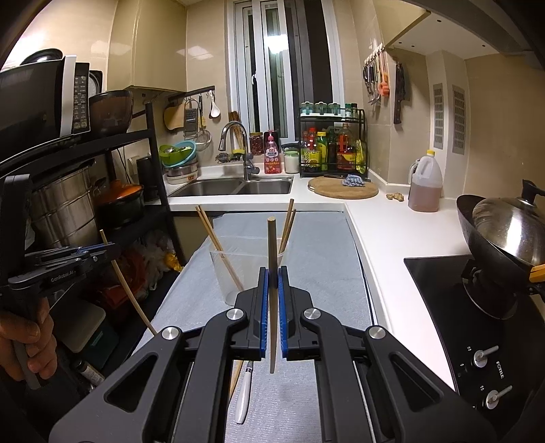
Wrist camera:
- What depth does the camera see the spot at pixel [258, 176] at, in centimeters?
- about 130.5 centimetres
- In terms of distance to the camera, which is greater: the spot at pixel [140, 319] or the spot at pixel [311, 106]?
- the spot at pixel [311, 106]
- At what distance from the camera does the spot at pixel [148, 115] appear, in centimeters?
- about 70.5 centimetres
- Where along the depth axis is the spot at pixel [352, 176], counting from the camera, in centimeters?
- about 99.2 centimetres
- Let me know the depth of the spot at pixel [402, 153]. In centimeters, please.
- about 76.4 centimetres
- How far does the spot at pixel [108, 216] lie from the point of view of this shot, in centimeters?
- about 66.6 centimetres
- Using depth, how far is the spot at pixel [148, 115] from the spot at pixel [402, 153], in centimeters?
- about 112.9 centimetres
